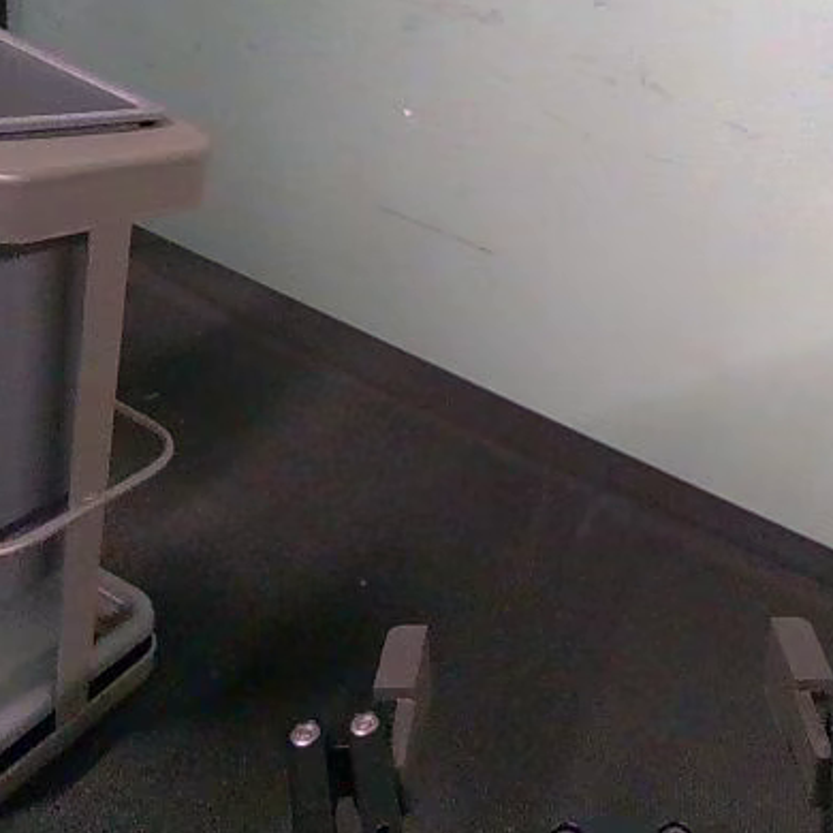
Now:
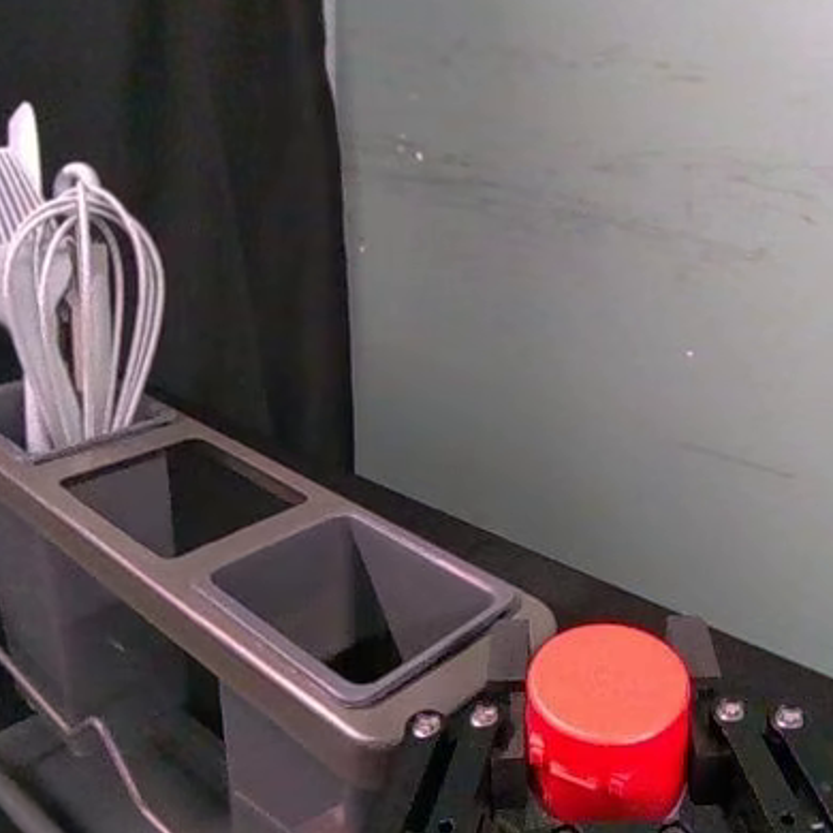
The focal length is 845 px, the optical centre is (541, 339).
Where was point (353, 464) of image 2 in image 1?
hidden
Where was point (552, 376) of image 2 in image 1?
[253, 119]
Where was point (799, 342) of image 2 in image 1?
[517, 116]
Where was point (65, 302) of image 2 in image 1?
out of view
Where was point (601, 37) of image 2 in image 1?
out of view
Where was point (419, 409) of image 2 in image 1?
hidden
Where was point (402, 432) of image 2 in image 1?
hidden
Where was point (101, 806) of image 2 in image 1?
out of view
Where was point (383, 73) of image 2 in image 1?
out of view
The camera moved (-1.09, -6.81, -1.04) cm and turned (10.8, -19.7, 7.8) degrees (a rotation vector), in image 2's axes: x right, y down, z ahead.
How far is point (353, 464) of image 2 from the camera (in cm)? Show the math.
In image 1: hidden, so can't triangulate
Depth by eye ~ 105.3 cm
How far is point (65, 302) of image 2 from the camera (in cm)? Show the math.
In image 1: out of view, so can't triangulate
Depth by eye ~ 29.1 cm
